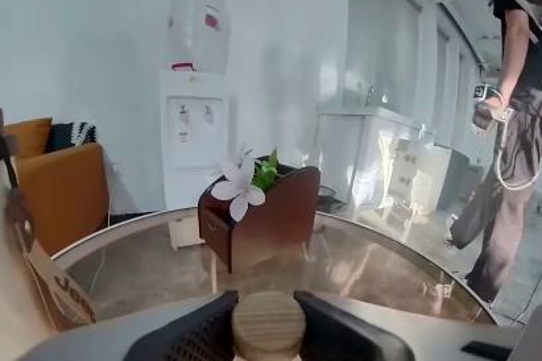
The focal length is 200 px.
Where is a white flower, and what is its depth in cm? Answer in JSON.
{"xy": [236, 189], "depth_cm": 23.0}
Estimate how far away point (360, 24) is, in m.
1.445
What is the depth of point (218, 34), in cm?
79.4
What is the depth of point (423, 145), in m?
1.371
